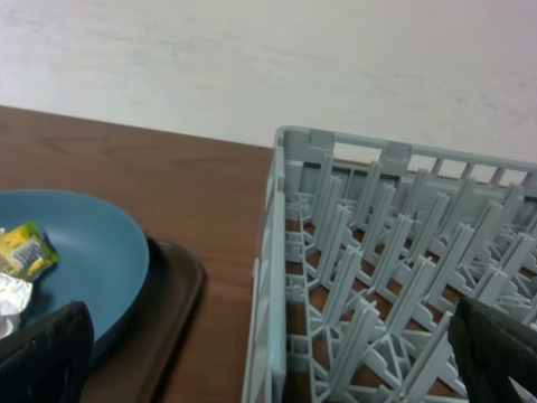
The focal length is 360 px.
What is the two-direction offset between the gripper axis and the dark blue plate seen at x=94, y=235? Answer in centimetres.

15.6 cm to the left / 9.5 cm down

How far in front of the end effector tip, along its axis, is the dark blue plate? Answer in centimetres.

21.3 cm

